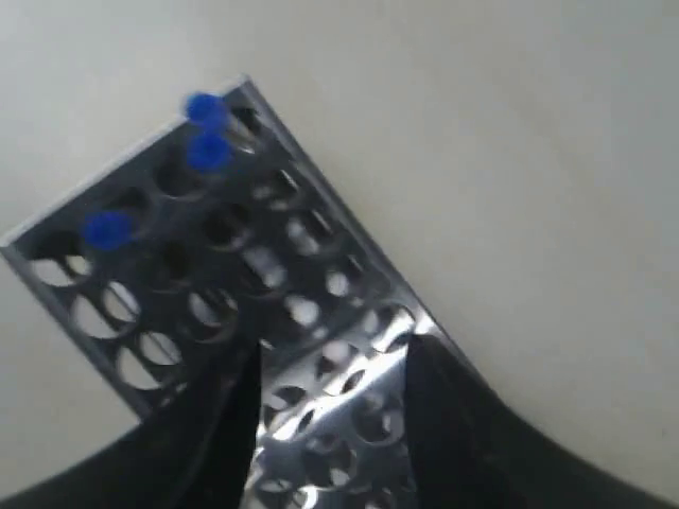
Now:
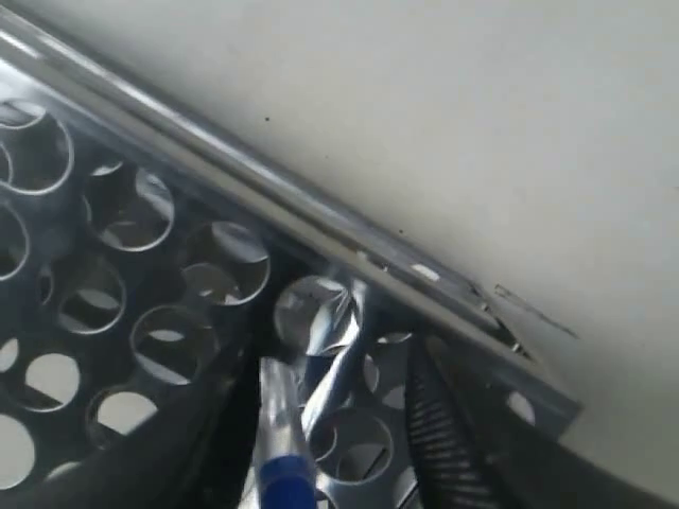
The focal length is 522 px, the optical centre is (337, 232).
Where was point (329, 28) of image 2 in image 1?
[480, 272]
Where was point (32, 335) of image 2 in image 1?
[338, 437]
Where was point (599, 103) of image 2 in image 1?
[626, 366]
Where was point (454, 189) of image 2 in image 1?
[530, 396]
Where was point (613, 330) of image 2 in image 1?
out of view
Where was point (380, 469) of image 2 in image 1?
out of view
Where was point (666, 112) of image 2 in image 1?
[662, 383]
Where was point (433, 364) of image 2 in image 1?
on the gripper
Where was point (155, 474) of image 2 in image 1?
on the gripper
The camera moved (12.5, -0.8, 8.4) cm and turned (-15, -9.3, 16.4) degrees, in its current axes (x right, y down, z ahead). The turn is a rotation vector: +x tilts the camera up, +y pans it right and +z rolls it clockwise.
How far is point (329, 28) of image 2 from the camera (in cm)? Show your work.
Match in image 1: (480, 272)
Lens distortion: small
With the camera's turn undone = (480, 272) rotated by (15, 9.3, -16.4) degrees = (566, 75)
Parallax in x = 566 - 329 = 237 px
Pixels from centre = 566 - 337 = 229 px
Depth = (focal length × move right - pixels from centre × move ahead) / parallax = (522 × 12.5 - 229 × 8.4) / 237 = (6525 - 1923.6) / 237 = 4601.4 / 237 = 19.4 cm
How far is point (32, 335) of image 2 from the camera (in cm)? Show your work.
Match in image 1: (338, 437)
Lens distortion: small
With the camera's turn undone = (338, 437) rotated by (15, 9.3, -16.4) degrees = (457, 275)
Parallax in x = 457 - 32 = 425 px
Pixels from centre = 457 - 337 = 120 px
Depth = (focal length × move right - pixels from centre × move ahead) / parallax = (522 × 12.5 - 120 × 8.4) / 425 = (6525 - 1008) / 425 = 5517 / 425 = 13.0 cm
